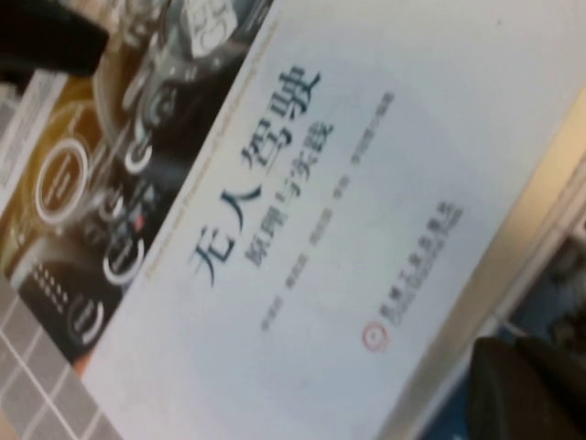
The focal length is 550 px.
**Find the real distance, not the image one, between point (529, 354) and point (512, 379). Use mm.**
13 mm

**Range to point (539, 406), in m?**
0.087 m

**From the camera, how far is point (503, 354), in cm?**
10.6 cm

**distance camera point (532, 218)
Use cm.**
13.1 cm

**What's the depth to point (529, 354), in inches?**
4.2 in

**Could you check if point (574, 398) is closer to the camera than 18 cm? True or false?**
true

